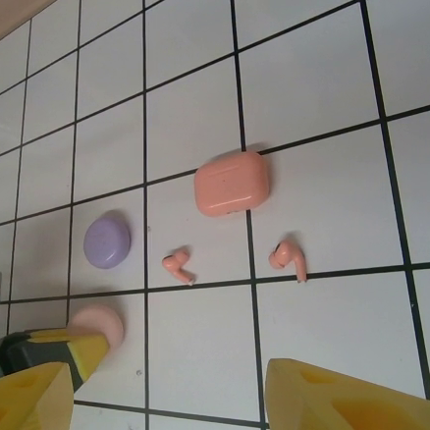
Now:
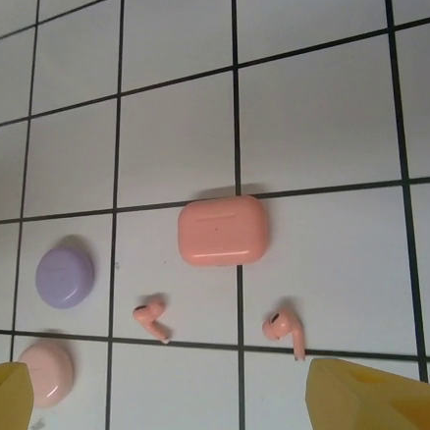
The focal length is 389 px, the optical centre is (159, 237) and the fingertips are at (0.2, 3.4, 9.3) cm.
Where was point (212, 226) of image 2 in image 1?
[220, 179]
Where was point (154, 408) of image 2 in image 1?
[184, 343]
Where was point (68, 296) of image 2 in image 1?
[109, 257]
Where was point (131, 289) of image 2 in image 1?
[161, 246]
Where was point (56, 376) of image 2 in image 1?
[104, 327]
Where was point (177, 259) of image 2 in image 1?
[196, 214]
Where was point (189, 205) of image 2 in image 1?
[202, 166]
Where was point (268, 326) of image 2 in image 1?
[273, 257]
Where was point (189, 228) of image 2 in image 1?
[203, 184]
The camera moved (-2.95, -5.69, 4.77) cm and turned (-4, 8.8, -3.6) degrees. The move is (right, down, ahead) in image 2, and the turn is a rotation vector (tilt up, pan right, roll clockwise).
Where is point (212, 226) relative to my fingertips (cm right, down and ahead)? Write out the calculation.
Same point in image 1: (220, 179)
Lens distortion: small
Without the rotation = (220, 179) rotated by (4, -8.8, 3.6) degrees = (165, 154)
Disparity in y = 154 − 226 = -72 px
Pixels from centre = 154 − 237 = -83 px
Depth = (focal length × move down − pixels from centre × move ahead) / disparity = (389 × (-5.69) − (-83) × 4.77) / (-72) = (-2213.41 − (-395.91)) / (-72) = -1817.5 / (-72) = 25.2 cm
Right of the camera = (x − centre x) × depth / focal length = (212 − 159) × 25.2 / 389 = 3.4 cm
Down from the camera = (y − centre y) × depth / focal length = (226 − 237) × 25.2 / 389 = -0.7 cm
From the fingertips = (right, down, depth) − fingertips = (3.4, -0.7, 25.2) − (0.2, 3.4, 9.3) = (3.2, -4.1, 15.9) cm
Would closing now pinch that exact spot? no
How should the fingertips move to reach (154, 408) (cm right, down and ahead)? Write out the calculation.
Same point in image 1: (184, 343)
Lens distortion: small
Without the rotation = (184, 343) rotated by (4, -8.8, 3.6) degrees = (118, 314)
Disparity in y = 314 − 408 = -94 px
Pixels from centre = 314 − 237 = 77 px
Depth = (focal length × move down − pixels from centre × move ahead) / disparity = (389 × (-5.69) − 77 × 4.77) / (-94) = (-2213.41 − 367.29) / (-94) = -2580.7 / (-94) = 27.5 cm
Right of the camera = (x − centre x) × depth / focal length = (154 − 159) × 27.5 / 389 = -0.4 cm
Down from the camera = (y − centre y) × depth / focal length = (408 − 237) × 27.5 / 389 = 12.1 cm
From the fingertips = (right, down, depth) − fingertips = (-0.4, 12.1, 27.5) − (0.2, 3.4, 9.3) = (-0.6, 8.7, 18.2) cm
Would closing now pinch that exact spot? no
